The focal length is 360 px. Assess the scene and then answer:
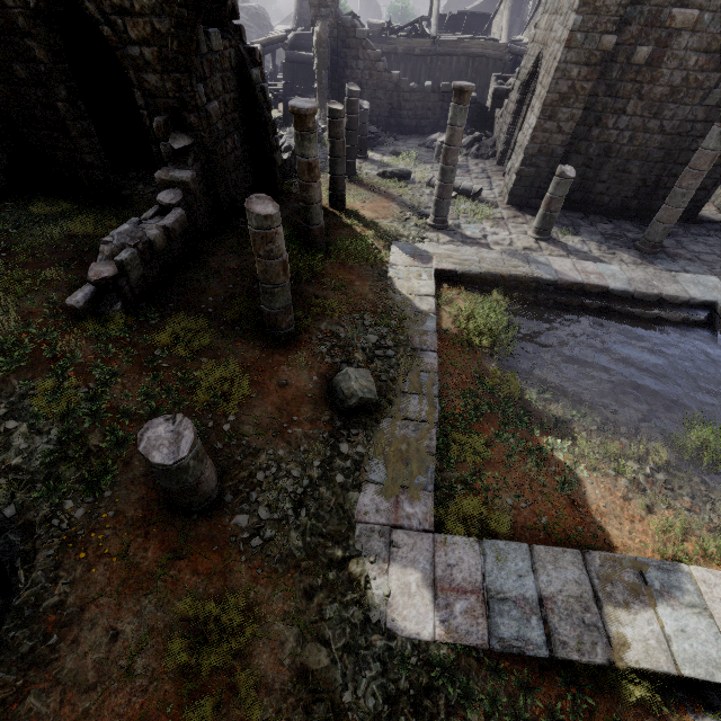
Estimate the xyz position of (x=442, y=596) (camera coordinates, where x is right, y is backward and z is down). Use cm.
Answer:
(104, -459, 300)

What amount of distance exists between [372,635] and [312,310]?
5.98m

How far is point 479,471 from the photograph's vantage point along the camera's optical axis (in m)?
6.09

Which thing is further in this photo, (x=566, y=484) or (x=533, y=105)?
(x=533, y=105)

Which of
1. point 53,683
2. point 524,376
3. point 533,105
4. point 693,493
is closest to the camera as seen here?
point 53,683

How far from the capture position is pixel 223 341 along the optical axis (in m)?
6.75

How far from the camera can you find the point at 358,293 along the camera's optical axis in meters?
8.94

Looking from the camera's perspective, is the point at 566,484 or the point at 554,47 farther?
the point at 554,47

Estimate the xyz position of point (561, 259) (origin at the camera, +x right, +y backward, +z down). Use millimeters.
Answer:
(5879, -10539, -2948)

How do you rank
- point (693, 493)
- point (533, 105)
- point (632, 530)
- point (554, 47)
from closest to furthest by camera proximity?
point (632, 530) → point (693, 493) → point (554, 47) → point (533, 105)

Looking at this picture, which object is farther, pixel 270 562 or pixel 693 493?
pixel 693 493

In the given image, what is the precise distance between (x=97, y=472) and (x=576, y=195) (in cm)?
1668

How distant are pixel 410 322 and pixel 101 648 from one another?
722 cm

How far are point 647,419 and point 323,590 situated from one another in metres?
7.10

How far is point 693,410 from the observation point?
755cm

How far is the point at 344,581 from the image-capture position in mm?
4648

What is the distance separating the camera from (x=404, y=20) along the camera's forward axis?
139 feet

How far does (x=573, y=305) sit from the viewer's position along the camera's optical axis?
9.98 metres

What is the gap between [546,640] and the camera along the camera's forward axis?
14.1 ft

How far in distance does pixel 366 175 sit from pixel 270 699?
16.8m

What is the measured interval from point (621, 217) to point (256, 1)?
7570 cm

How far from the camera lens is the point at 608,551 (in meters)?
5.32

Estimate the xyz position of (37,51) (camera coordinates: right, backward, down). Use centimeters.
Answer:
(-651, -727, -624)
